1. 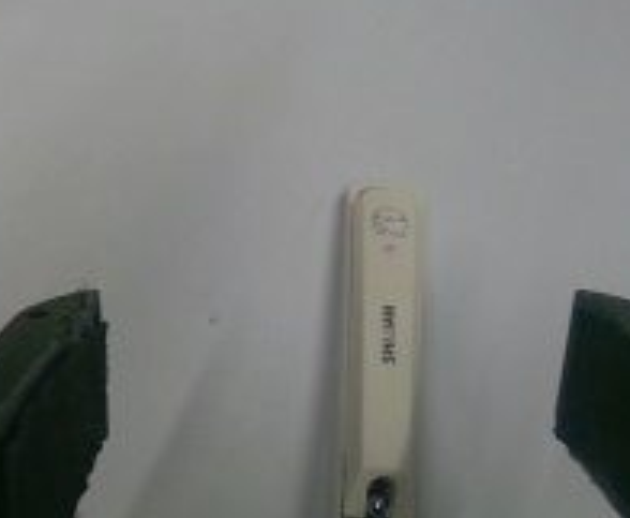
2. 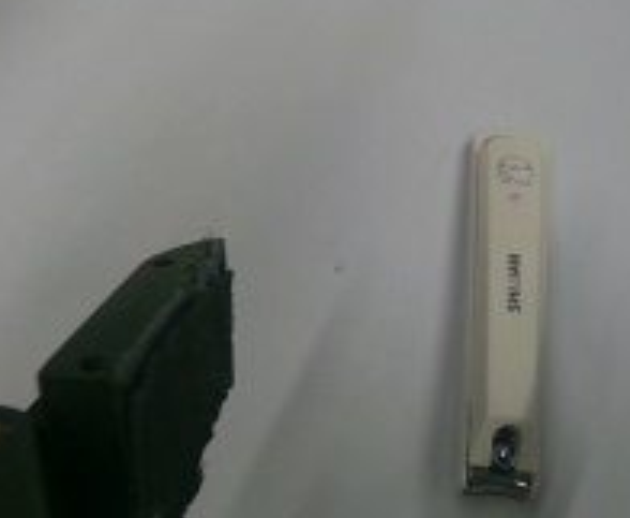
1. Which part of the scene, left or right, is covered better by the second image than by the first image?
Left.
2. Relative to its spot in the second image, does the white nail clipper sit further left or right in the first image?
Left.
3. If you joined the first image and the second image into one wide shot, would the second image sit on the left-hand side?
Yes.
